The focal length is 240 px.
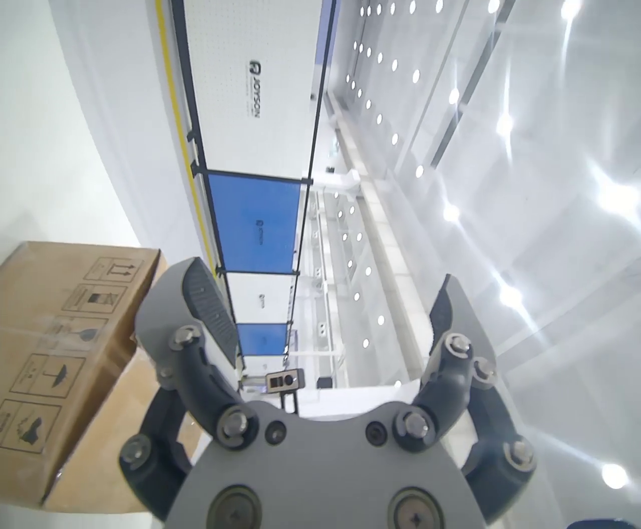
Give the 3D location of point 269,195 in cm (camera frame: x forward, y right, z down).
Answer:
(254.8, -61.5, -74.3)

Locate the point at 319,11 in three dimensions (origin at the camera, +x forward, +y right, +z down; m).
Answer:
(1.528, -0.054, -1.732)

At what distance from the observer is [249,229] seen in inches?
112.29

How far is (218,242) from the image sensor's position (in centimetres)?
294.0

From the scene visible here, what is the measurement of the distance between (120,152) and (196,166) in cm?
107.4

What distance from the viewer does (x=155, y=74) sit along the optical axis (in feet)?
4.76

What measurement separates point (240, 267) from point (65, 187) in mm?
3112

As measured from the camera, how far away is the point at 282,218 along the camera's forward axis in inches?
109.39

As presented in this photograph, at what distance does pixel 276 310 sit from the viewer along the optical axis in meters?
4.08

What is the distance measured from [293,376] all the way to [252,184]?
237.3cm

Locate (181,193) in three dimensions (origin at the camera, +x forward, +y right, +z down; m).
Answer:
(2.036, -1.264, -0.617)

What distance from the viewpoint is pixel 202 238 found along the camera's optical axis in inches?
103.24

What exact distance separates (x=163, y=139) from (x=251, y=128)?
2.351 feet

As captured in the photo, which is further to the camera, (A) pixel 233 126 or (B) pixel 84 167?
(A) pixel 233 126

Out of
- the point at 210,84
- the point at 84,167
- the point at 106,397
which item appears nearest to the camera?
the point at 106,397

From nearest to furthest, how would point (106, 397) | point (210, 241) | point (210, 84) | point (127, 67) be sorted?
point (106, 397), point (127, 67), point (210, 84), point (210, 241)

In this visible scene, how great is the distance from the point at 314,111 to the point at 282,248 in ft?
5.35

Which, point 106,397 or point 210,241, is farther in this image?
point 210,241

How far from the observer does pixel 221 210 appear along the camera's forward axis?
8.610ft

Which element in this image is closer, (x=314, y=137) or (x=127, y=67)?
(x=127, y=67)

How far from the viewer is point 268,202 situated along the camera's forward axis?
2609mm

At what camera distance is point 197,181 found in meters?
2.34

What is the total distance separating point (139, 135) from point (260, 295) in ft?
8.81
